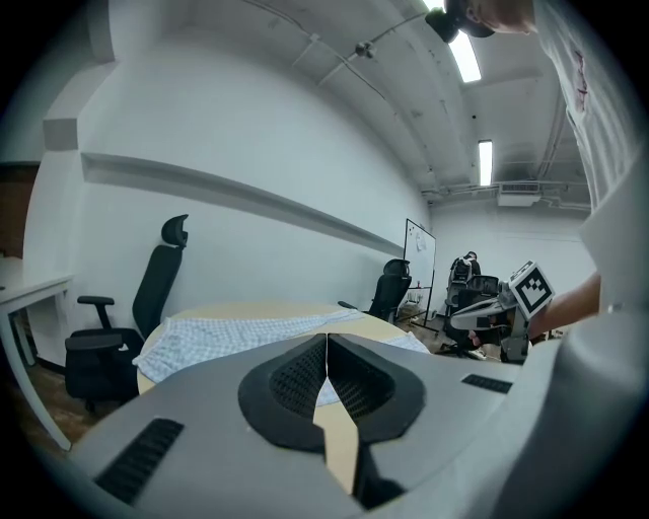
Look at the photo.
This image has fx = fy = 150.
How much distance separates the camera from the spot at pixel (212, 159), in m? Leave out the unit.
0.76

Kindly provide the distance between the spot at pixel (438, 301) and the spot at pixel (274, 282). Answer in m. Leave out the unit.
3.84

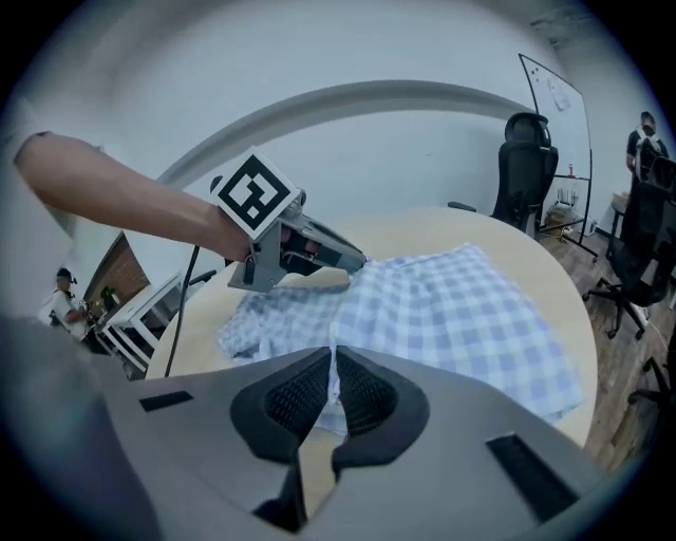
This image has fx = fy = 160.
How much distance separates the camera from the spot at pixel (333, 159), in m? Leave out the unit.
0.92

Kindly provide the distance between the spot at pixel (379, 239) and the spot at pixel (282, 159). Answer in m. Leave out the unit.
0.92

